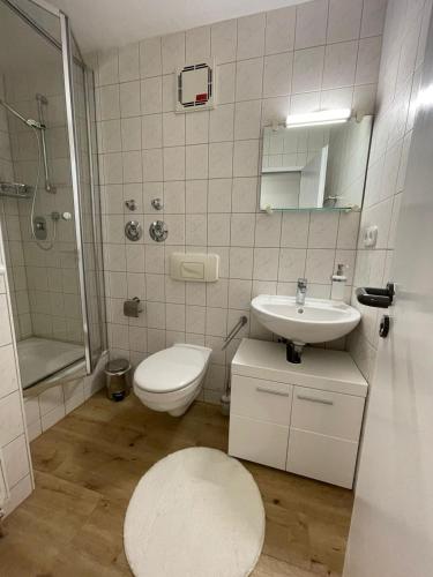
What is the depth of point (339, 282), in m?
1.396
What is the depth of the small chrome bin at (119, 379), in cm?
178.9
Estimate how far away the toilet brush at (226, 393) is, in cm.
162.0
